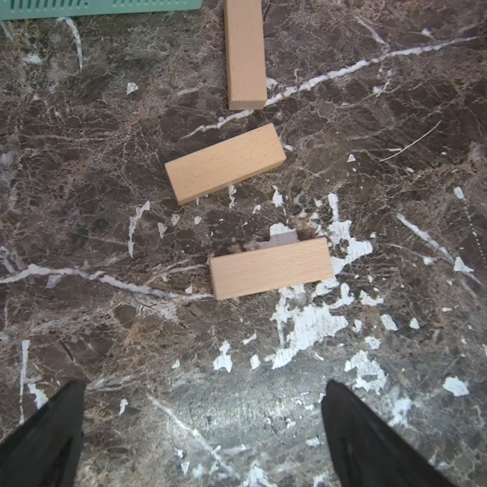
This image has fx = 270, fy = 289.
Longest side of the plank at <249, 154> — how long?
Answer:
~3.5 in
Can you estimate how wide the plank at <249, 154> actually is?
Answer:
~1.2 in
